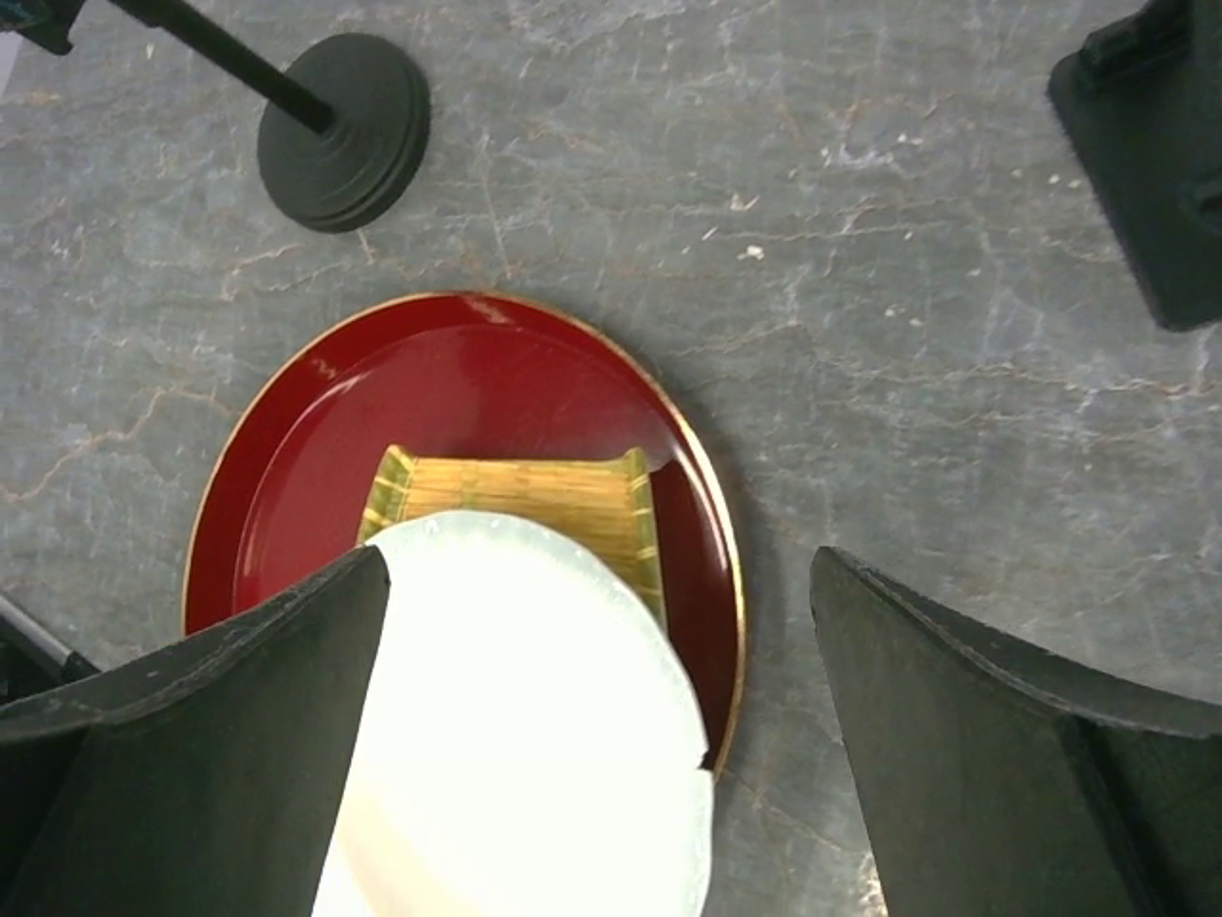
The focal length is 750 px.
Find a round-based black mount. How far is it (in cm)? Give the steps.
Pixel: (333, 180)
Endpoints: (297, 222), (391, 45)
Size in pixels = sqrt((391 - 297)**2 + (222 - 45)**2) = 200 px
Actual size ~ 10.9 cm
Depth = focal length * actual size / size in pixels = 750 * 10.9 / 200 = 40.9 cm
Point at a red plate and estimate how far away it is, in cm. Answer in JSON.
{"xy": [440, 373], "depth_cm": 37.6}
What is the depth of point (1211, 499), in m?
0.26
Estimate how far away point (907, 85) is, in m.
0.31
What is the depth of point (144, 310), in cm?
47.4
